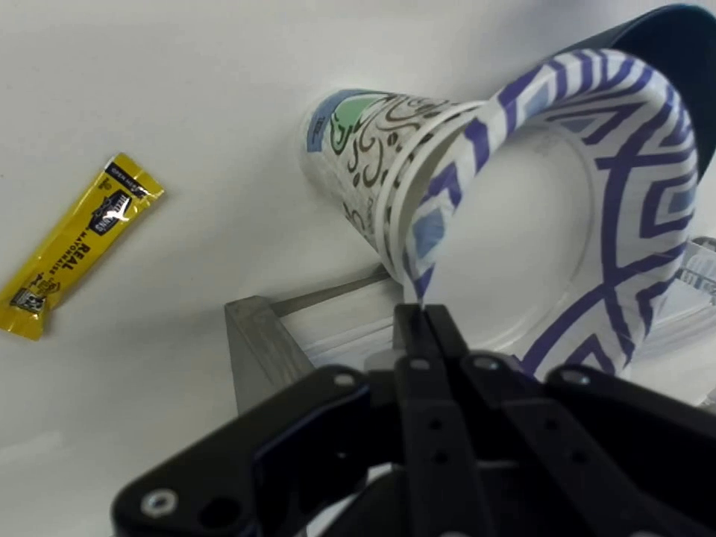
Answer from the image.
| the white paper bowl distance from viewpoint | 0.233 metres |
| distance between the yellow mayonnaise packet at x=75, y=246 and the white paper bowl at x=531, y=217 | 0.220 metres |
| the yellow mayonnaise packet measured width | 0.027 metres |
